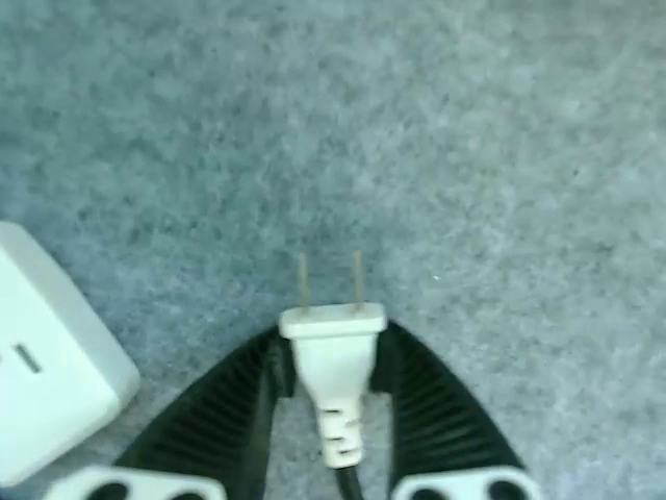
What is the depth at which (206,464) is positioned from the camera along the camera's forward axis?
84 mm

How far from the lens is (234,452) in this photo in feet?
0.28

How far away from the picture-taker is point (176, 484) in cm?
8.0

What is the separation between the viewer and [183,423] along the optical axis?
0.297 feet
